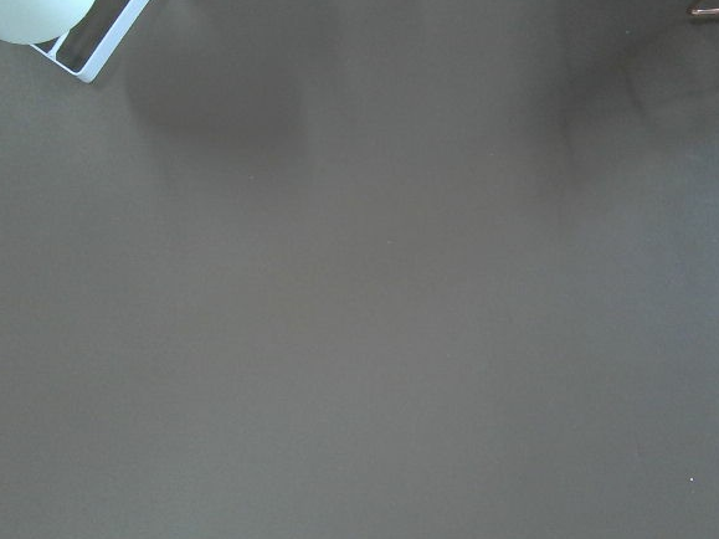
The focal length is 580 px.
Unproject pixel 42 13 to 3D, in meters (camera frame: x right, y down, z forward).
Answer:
(-0.124, -0.100, 0.228)

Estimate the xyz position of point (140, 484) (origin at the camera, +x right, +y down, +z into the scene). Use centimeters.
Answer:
(-13.9, 13.8, 36.8)

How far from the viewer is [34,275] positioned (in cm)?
38.0

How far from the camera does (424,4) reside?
1.234 feet

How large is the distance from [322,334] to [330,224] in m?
0.07

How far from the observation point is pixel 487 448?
35.8cm

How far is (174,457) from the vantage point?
14.50 inches

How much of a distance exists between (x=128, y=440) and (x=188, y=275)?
4.42 inches

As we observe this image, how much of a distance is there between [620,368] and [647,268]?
0.07 metres

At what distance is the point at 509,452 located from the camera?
357mm

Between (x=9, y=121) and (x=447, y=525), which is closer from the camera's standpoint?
(x=447, y=525)

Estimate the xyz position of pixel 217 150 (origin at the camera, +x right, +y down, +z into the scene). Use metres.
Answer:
(-0.092, -0.077, 0.378)

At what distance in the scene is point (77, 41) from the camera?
37.2 cm

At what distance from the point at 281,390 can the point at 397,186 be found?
0.491ft

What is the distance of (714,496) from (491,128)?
267mm

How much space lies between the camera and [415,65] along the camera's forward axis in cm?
37.4

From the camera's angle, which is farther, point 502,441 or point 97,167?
point 97,167

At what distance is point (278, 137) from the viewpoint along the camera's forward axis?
37.7 cm

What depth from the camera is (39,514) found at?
371mm

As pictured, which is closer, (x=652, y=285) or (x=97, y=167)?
(x=652, y=285)
